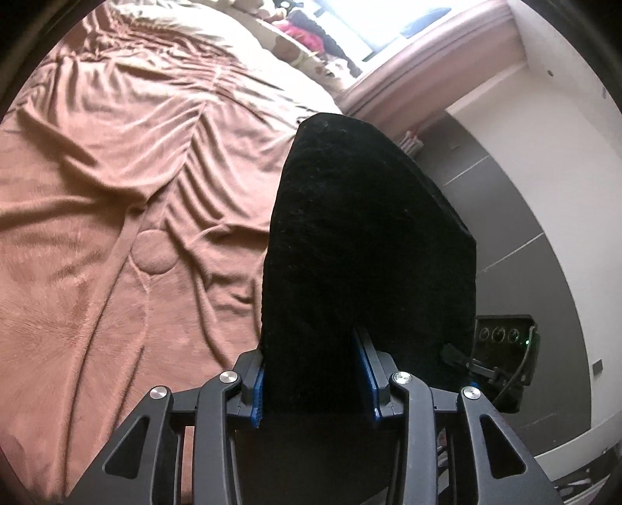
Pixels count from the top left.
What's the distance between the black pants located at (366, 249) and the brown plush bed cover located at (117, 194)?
247 mm.

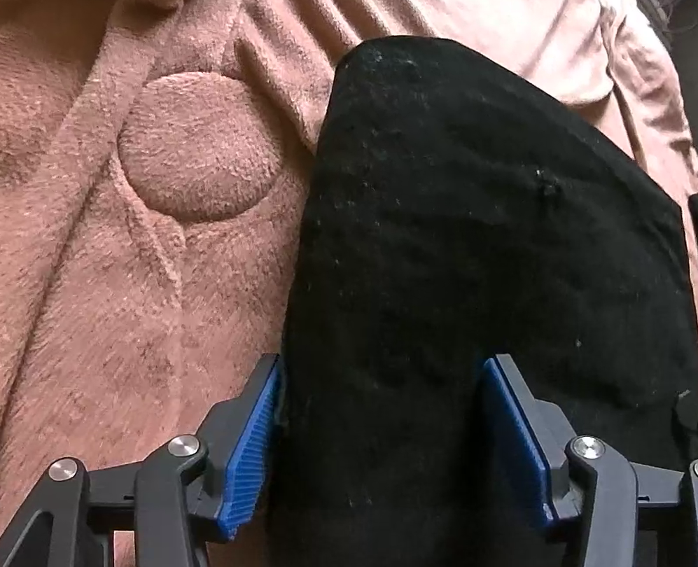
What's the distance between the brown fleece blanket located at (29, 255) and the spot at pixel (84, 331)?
24 mm.

